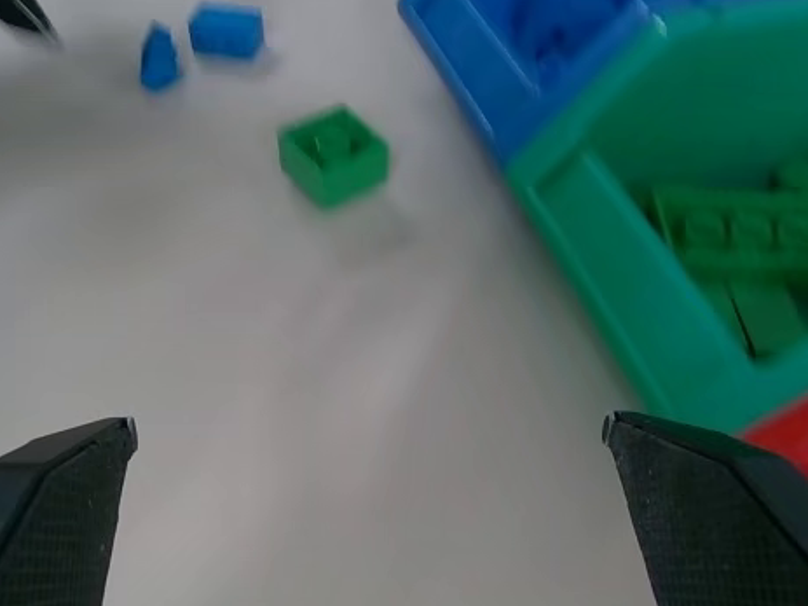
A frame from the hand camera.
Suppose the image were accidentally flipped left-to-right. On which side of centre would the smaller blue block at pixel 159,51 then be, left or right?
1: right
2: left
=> 1
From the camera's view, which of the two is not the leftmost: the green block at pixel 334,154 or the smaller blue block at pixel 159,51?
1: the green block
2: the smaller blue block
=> 1
